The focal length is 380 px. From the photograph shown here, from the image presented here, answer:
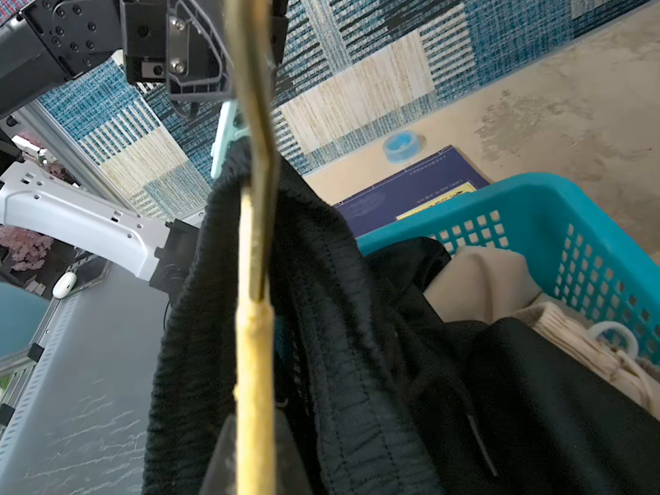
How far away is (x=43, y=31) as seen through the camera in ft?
0.875

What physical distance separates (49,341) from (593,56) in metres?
1.044

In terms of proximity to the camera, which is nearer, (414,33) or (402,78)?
(414,33)

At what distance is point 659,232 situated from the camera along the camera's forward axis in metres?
0.398

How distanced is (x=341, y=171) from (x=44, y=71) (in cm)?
46.3

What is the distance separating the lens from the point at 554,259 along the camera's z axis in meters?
0.362

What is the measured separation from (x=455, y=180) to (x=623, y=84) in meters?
0.216

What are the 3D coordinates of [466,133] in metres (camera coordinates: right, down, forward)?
(0.188, -0.155, 0.588)

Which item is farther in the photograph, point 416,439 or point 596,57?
point 596,57

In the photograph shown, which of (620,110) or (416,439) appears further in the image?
(620,110)

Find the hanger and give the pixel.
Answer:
(255, 418)

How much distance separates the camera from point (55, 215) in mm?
374

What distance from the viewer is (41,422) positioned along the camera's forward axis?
568mm

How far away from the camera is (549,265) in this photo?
370 millimetres

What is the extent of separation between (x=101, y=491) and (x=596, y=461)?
0.516 metres

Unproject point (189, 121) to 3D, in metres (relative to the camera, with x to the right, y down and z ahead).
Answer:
(-0.273, -0.228, 0.682)

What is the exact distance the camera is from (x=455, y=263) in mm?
338

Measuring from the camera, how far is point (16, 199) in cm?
35.4
